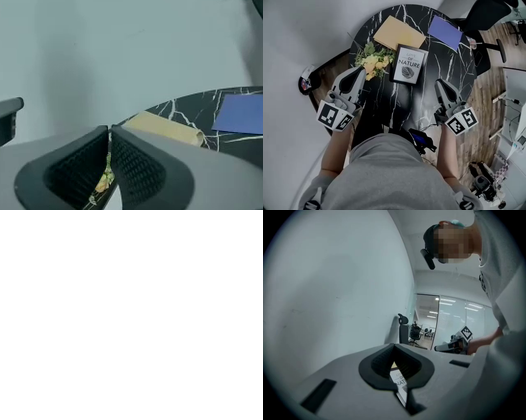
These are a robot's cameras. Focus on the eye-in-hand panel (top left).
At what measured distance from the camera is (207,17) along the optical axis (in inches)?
19.39

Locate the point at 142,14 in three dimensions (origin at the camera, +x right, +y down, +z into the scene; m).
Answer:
(0.051, -0.346, 0.491)

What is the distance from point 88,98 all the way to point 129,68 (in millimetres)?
236

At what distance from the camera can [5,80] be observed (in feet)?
2.145

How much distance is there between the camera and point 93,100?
67.2 centimetres

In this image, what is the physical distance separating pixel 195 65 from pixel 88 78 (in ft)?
1.510

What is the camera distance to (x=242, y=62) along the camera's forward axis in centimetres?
57.5

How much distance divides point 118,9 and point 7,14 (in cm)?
59.5

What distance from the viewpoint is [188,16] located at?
493 millimetres

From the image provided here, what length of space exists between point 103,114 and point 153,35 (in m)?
0.422

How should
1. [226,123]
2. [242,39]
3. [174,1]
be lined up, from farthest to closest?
[242,39] > [174,1] > [226,123]

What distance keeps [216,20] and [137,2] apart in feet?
1.117

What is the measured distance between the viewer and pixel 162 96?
65.1 cm

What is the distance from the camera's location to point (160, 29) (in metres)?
0.520

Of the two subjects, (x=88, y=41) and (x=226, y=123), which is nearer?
(x=226, y=123)

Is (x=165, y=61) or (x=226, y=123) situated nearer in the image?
(x=226, y=123)

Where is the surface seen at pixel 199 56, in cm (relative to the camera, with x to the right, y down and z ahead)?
(28.6, -18.5, 56.7)

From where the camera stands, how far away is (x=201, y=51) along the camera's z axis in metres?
0.558

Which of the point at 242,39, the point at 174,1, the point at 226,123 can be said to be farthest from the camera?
the point at 242,39

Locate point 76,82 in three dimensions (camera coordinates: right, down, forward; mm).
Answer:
(-248, -94, 634)

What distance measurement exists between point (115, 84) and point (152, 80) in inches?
6.36

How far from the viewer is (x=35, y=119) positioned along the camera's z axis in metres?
0.750
